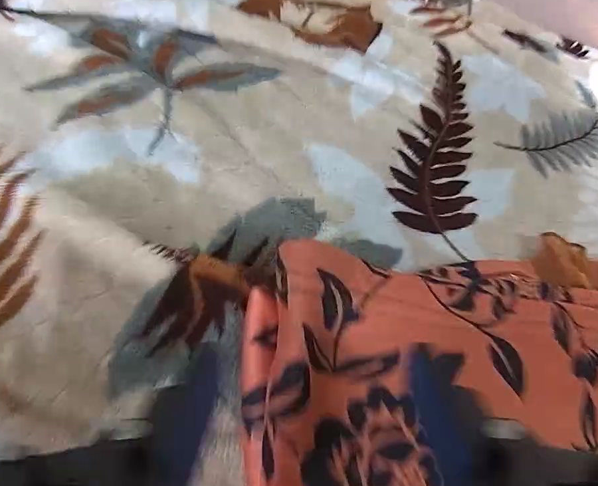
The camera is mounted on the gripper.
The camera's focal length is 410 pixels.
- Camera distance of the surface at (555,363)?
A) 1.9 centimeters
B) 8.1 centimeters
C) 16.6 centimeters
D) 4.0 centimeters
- C
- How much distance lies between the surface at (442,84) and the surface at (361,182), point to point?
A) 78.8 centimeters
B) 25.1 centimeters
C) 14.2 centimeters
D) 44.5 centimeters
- C
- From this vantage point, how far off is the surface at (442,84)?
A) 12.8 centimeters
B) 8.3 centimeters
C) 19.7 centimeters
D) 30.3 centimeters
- D
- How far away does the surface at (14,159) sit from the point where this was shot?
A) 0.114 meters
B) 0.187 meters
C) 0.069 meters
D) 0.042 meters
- B
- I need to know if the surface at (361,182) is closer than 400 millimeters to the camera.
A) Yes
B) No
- A
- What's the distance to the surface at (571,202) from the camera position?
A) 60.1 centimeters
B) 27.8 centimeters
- B
